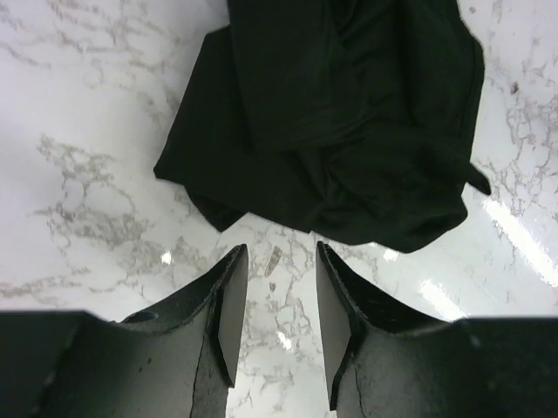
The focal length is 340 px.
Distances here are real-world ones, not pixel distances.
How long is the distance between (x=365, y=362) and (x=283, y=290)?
0.750ft

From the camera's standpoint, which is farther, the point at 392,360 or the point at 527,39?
the point at 527,39

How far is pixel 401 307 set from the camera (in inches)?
3.31

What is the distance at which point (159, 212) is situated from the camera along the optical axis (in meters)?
0.254

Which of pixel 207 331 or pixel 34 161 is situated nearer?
pixel 207 331

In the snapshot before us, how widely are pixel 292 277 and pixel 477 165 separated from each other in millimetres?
206

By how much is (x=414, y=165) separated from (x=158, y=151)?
0.650ft

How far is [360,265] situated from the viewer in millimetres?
301

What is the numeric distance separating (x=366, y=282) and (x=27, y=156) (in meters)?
0.242

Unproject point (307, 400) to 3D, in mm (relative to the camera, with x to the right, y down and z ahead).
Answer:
(21, 169, 302)

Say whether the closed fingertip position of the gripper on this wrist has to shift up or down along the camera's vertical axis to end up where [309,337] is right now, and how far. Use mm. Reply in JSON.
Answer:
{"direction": "down", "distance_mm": 92}

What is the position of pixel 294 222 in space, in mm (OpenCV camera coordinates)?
(7, 9, 240)

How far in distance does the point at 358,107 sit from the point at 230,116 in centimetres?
8.8

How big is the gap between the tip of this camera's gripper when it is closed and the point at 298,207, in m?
0.094

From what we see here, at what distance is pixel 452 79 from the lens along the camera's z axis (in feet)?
0.894

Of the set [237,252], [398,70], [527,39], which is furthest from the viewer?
[527,39]

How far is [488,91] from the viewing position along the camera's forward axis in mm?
317

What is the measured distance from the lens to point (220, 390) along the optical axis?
0.304ft

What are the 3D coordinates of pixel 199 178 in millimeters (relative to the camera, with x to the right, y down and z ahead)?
(-57, -21, 228)

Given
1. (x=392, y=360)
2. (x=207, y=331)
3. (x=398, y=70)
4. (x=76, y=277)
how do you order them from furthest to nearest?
(x=398, y=70) → (x=76, y=277) → (x=207, y=331) → (x=392, y=360)

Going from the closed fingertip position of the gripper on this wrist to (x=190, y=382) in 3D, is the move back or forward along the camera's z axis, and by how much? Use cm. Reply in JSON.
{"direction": "back", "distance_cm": 8.4}

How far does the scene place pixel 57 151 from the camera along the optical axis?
0.233m

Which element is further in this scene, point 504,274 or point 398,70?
point 504,274

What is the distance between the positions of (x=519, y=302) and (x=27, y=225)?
0.449 metres

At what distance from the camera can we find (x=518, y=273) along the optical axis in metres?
0.350

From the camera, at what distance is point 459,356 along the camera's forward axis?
0.035 m

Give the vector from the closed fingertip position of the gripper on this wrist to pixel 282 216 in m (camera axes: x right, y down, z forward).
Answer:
(0.000, -0.014, 0.089)
